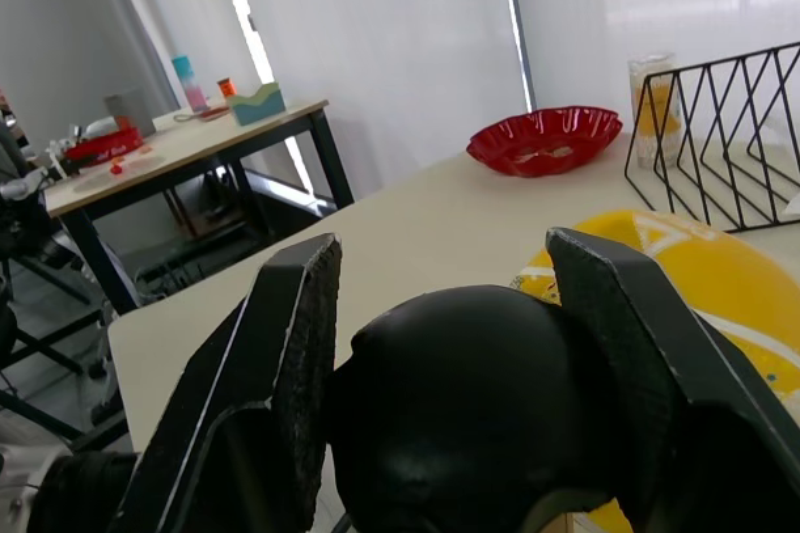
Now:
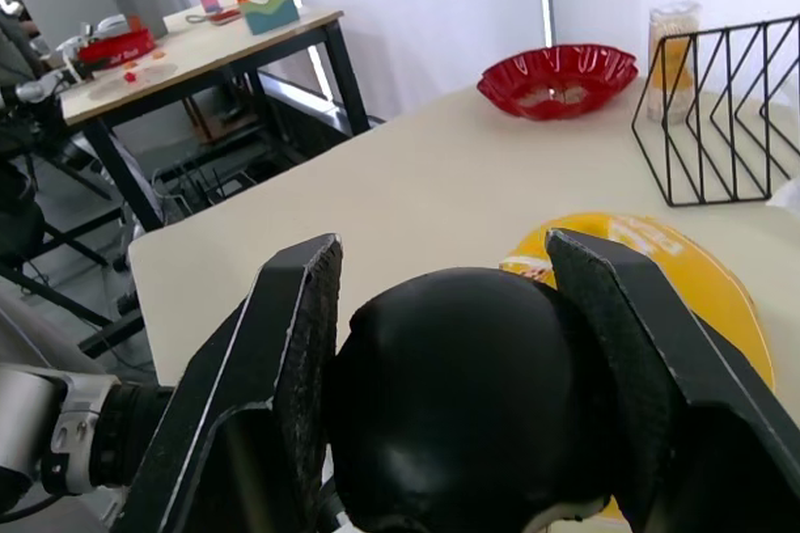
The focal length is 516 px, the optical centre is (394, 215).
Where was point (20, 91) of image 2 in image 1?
[3, 189]
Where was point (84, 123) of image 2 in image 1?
[67, 216]
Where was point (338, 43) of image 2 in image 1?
[324, 131]
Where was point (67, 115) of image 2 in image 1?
[50, 208]
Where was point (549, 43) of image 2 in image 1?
[531, 111]
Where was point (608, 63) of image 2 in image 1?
[591, 121]
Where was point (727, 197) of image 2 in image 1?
[734, 227]
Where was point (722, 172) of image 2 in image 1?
[725, 207]
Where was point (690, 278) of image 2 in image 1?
[736, 268]
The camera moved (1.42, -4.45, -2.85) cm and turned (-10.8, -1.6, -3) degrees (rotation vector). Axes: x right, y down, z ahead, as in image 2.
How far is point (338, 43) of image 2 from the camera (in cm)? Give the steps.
Same point in image 1: (324, 131)
Lens distortion: small
Without the rotation = (324, 131) rotated by (10.8, 1.6, 3) degrees = (343, 24)
Shift in y = 24 - 43 = -19 px
Pixels from centre = 24 - 215 = -191 px
Depth = (focal length * move down - pixels from centre * move ahead) / shift = (516 * (-4.45) - (-191) * (-2.85)) / (-19) = (-2296.2 - 544.35) / (-19) = -2840.55 / (-19) = 149.5 cm
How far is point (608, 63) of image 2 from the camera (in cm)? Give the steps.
Same point in image 1: (591, 121)
Lens distortion: small
Without the rotation = (591, 121) rotated by (10.8, 1.6, 3) degrees = (626, 26)
Shift in y = 26 - 63 = -37 px
Pixels from centre = 26 - 215 = -189 px
Depth = (focal length * move down - pixels from centre * move ahead) / shift = (516 * (-4.45) - (-189) * (-2.85)) / (-37) = (-2296.2 - 538.65) / (-37) = -2834.85 / (-37) = 76.6 cm
